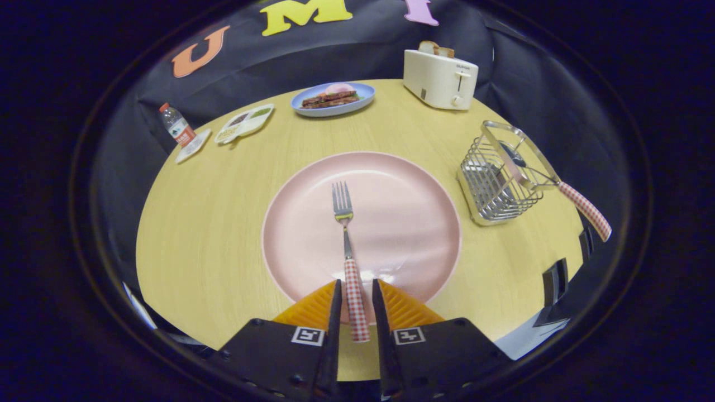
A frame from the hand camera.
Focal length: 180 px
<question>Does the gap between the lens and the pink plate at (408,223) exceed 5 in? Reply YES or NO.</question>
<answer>YES</answer>
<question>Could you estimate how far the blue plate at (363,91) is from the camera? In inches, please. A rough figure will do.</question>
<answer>15 in from the camera.</answer>
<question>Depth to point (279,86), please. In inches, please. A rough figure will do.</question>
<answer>That's 19 in.</answer>
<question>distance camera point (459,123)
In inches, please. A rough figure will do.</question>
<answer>Its depth is about 12 in.</answer>
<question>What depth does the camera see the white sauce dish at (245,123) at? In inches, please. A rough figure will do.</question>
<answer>Its depth is about 12 in.</answer>
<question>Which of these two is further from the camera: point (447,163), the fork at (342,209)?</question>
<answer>Point (447,163) is the more distant one.</answer>
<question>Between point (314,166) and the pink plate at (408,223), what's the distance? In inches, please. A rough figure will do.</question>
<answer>About 5 in.</answer>
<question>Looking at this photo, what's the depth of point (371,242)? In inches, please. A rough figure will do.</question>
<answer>It's 7 in away.</answer>
